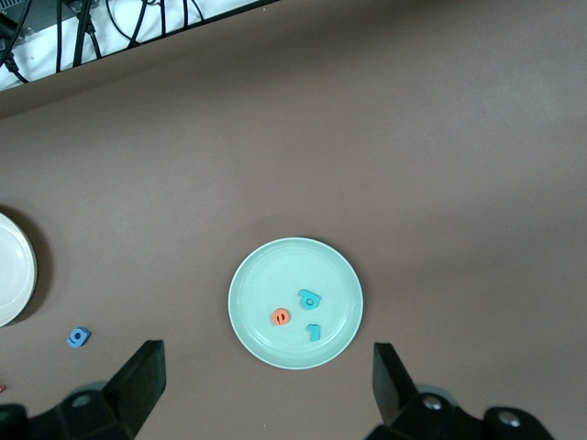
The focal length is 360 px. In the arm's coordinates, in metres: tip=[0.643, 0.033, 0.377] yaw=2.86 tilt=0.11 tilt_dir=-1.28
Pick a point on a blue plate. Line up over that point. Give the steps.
Blue plate: pixel (298, 275)
Going straight down, the gripper lands at: (301, 254)
Error right in the image ≈ -0.004 m
Error up in the image ≈ -0.031 m
Image right, in the arm's axes = (cos(yaw), sin(yaw)) = (cos(2.86), sin(2.86)) = (-0.961, 0.278)
Image up, in the arm's axes = (-sin(yaw), cos(yaw)) = (-0.278, -0.961)
Move = error right × image right + error up × image up = -0.004 × (-0.961, 0.278) + (-0.031) × (-0.278, -0.961) = (0.012, 0.029) m
Goal = tip + move = (0.643, 0.033) + (0.012, 0.029) = (0.655, 0.062) m
Distance to move = √(0.012² + 0.029²) = 0.031 m
Lined up already (within 0.02 m)? 0.031 ≥ 0.02, so no
